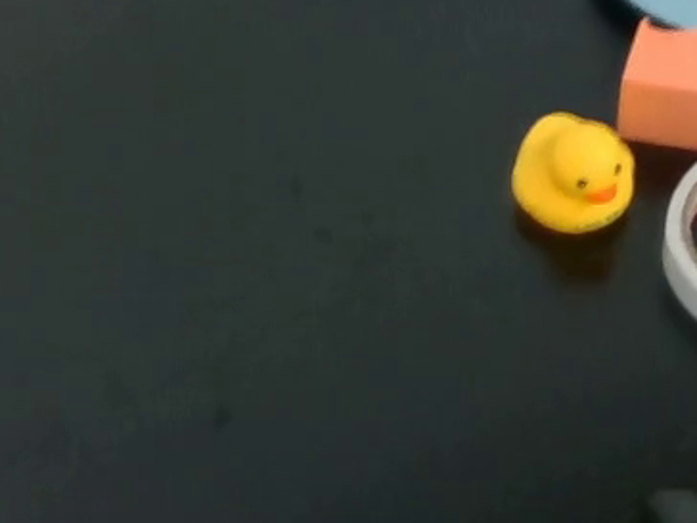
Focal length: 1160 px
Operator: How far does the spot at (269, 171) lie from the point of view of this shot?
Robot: 50.7 cm
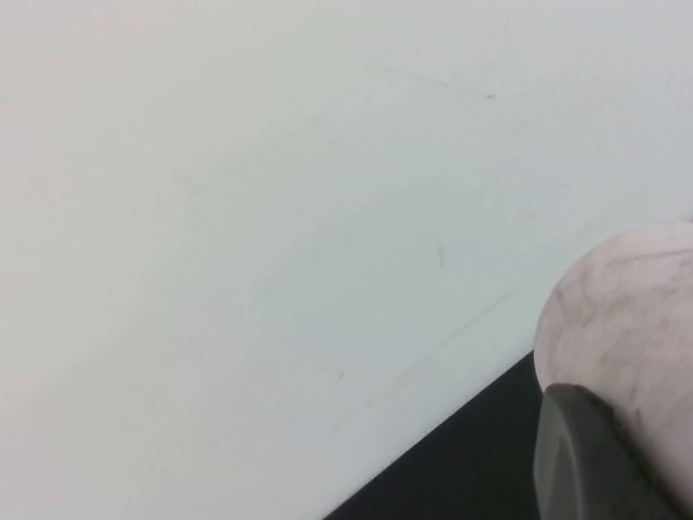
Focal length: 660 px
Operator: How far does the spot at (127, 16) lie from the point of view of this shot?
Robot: 30.5 cm
